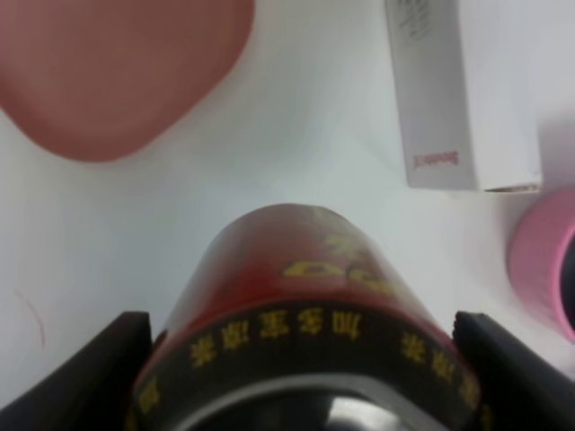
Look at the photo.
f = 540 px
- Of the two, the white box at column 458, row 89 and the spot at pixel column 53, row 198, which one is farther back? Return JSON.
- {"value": "spot at pixel column 53, row 198"}
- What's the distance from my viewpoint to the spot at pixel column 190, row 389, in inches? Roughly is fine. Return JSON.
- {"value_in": 3}
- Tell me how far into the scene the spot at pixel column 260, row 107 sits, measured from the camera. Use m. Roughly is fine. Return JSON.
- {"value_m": 0.28}
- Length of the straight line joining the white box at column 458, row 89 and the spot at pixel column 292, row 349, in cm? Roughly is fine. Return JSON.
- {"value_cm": 17}
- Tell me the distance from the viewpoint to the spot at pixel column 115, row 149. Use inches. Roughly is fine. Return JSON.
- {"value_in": 11}
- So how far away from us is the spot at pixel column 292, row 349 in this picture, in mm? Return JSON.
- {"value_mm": 79}
